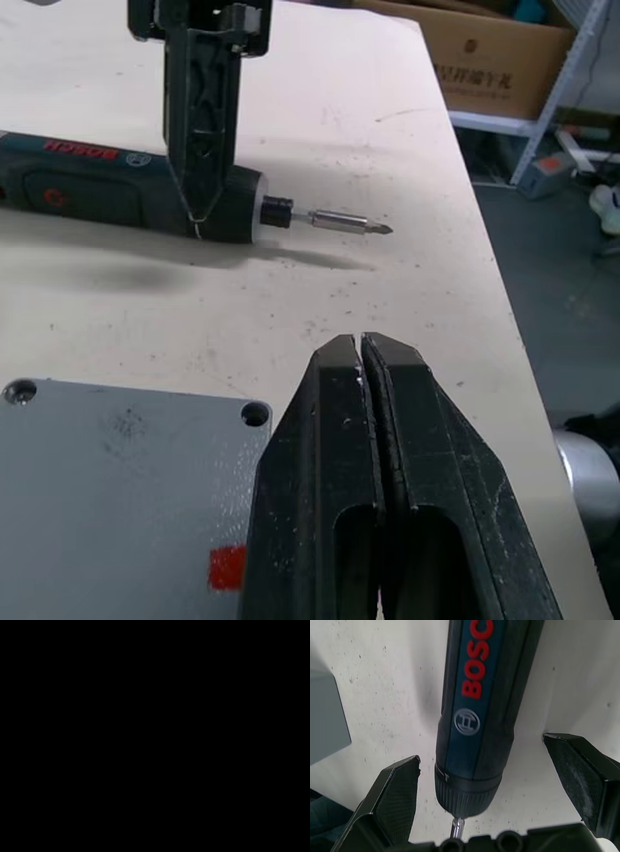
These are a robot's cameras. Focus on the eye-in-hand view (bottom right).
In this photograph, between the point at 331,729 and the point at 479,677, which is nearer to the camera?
the point at 479,677

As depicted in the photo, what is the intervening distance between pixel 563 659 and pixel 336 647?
15.6 centimetres

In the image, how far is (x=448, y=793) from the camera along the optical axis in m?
0.09

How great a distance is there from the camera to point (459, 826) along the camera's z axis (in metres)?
0.10

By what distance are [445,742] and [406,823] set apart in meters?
0.04

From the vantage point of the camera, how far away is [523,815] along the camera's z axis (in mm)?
123

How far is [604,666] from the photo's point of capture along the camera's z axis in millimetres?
75

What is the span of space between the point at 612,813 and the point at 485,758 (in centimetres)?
4.9

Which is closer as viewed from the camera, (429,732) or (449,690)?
(449,690)

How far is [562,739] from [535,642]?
43mm

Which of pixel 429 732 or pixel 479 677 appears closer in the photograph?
pixel 479 677

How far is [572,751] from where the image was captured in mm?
75

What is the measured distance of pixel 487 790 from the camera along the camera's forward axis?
9.4cm

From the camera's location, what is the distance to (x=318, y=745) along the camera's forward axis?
0.19 metres

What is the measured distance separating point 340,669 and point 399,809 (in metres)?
0.13

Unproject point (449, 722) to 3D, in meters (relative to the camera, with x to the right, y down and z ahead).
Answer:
(-0.007, -0.006, 0.078)

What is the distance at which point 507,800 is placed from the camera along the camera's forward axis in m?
0.12

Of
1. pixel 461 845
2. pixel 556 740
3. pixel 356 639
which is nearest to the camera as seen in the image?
pixel 461 845

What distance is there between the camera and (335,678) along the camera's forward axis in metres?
0.16

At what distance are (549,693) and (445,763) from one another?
0.06 m

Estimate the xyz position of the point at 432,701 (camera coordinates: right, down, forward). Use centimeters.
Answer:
(-2.2, -2.2, 12.3)

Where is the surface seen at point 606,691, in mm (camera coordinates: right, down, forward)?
(58, -19, 79)

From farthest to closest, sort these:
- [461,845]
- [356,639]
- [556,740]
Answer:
1. [356,639]
2. [556,740]
3. [461,845]
